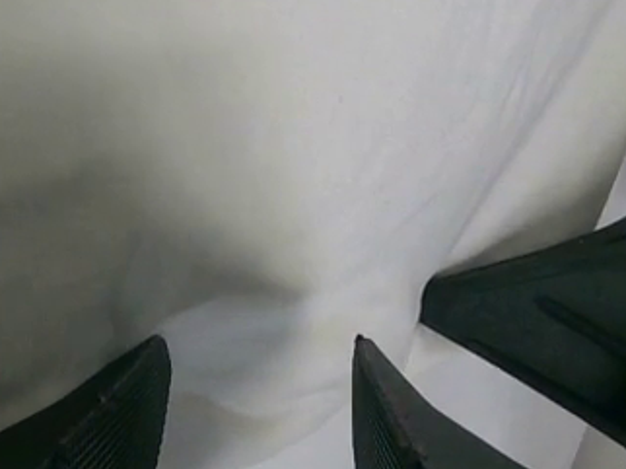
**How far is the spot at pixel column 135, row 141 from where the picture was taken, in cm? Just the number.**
13.4

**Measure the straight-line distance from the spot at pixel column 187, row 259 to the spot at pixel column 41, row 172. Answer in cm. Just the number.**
4.3

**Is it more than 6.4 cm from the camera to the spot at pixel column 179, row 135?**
Yep

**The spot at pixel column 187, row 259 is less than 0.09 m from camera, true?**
Nope

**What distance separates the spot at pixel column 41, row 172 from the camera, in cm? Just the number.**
12.0

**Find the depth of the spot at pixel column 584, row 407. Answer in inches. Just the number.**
9.2

